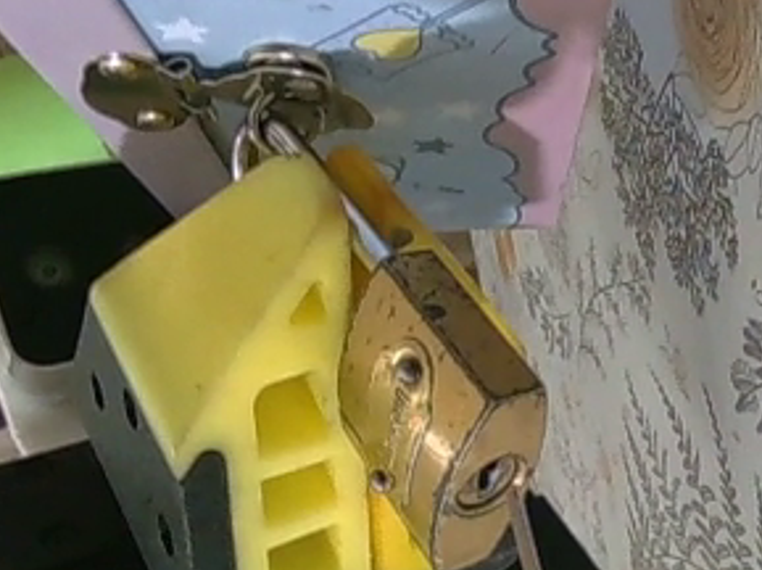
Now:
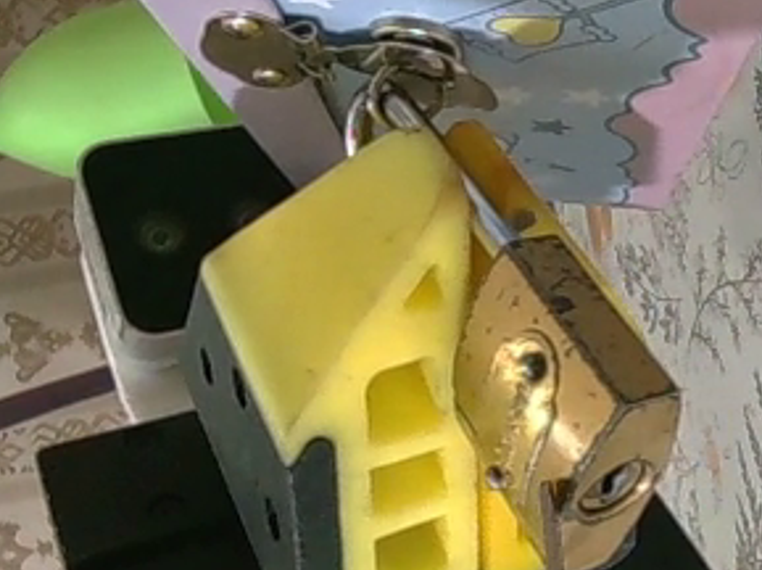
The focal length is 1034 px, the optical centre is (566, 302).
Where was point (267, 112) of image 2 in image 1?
moved
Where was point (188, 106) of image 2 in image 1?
[92, 151]
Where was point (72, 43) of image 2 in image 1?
out of view
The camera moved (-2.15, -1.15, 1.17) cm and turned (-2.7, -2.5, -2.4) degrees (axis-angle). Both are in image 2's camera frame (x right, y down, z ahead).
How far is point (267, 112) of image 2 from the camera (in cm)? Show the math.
In image 1: it moved, so can't triangulate
Depth by eye ≈ 15.3 cm
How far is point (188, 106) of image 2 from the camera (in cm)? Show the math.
In image 1: (92, 151)
Lens distortion: small
Without the rotation = (92, 151) rotated by (2.7, 2.5, 2.4) degrees = (149, 86)
Disparity in x = 149 - 188 = -39 px
Pixels from centre = 149 - 566 = -417 px
Depth = (focal length * move right - pixels from centre * move ahead) / disparity = (1034 * (-2.15) - (-417) * 1.17) / (-39) = (-2223.1 - (-487.89)) / (-39) = -1735.21 / (-39) = 44.5 cm
